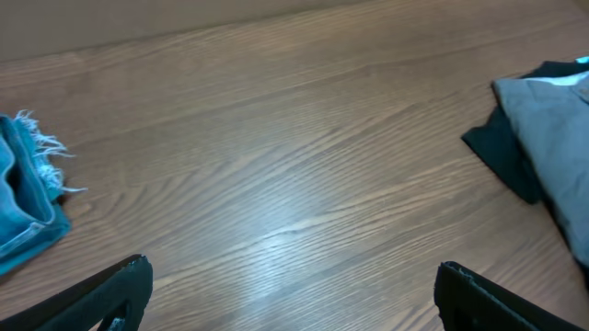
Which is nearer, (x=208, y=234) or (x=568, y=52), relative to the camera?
(x=208, y=234)

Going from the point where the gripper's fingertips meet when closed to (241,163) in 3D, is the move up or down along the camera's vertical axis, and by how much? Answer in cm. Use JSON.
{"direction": "up", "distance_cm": 3.8}

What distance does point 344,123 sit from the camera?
49.6 cm

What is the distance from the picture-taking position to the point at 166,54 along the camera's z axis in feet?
1.603

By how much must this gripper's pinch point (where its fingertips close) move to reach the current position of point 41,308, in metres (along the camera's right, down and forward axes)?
(-0.051, -0.005, -0.035)

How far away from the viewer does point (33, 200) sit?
334 mm

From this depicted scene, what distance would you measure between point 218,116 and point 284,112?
0.105 m

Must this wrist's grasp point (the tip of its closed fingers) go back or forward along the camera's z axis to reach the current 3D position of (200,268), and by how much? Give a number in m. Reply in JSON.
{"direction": "forward", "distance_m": 0.280}

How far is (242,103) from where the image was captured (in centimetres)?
47.8

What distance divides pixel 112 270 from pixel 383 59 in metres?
0.583

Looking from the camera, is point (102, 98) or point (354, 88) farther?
point (354, 88)

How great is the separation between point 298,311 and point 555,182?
0.479 meters

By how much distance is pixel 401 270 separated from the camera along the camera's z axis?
0.419 metres

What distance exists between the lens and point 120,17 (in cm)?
44.9

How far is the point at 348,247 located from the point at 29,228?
363 millimetres

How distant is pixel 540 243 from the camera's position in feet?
1.554

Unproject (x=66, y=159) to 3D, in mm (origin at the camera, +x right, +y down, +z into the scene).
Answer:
(-307, -9, 397)

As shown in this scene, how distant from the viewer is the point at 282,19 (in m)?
0.562

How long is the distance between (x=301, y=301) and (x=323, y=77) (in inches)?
14.25

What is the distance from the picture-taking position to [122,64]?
467 mm

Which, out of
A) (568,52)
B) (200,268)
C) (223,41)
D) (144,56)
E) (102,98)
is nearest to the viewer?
(200,268)

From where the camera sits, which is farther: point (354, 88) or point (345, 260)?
point (354, 88)

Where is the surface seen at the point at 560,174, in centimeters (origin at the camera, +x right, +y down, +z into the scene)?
(45.2, 1.4, 50.5)

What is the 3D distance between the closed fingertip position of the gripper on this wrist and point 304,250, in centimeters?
32.1

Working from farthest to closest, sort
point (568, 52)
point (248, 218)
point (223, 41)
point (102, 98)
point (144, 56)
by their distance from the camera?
1. point (568, 52)
2. point (223, 41)
3. point (144, 56)
4. point (102, 98)
5. point (248, 218)

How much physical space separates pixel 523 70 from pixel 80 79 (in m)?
0.828

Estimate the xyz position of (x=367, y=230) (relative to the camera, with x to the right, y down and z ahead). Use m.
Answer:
(0.104, 0.093, 0.433)
